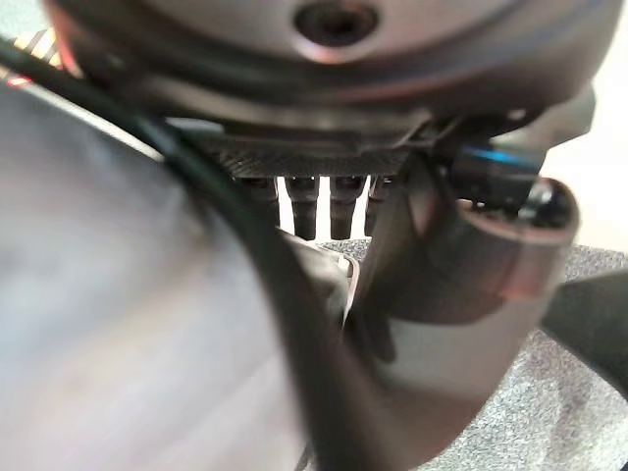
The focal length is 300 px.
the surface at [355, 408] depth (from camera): 6.9 cm
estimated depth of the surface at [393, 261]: 7.7 cm
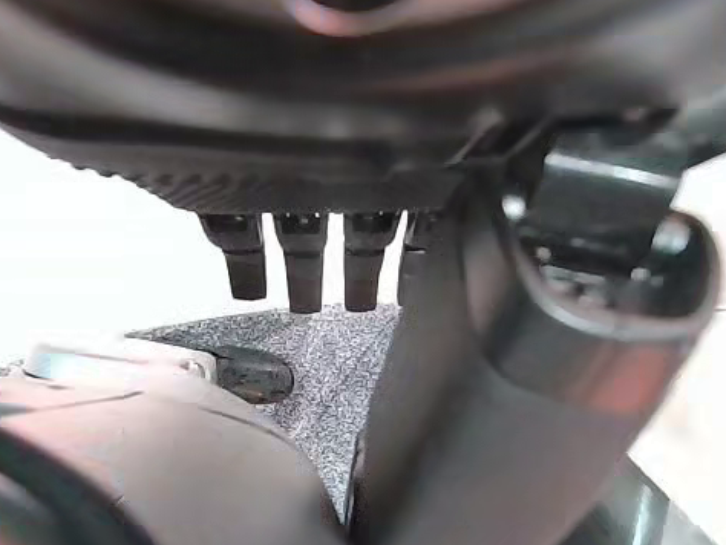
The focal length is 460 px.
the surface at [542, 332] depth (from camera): 5.5 cm
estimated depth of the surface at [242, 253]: 15.0 cm
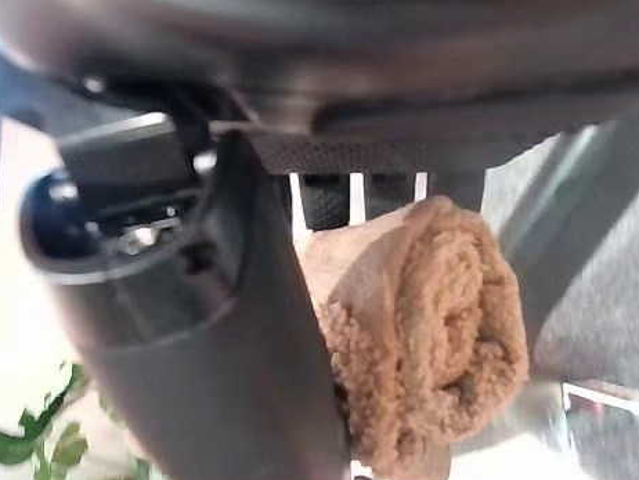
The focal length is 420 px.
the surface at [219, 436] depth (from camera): 6.8 cm
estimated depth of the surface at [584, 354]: 54.8 cm
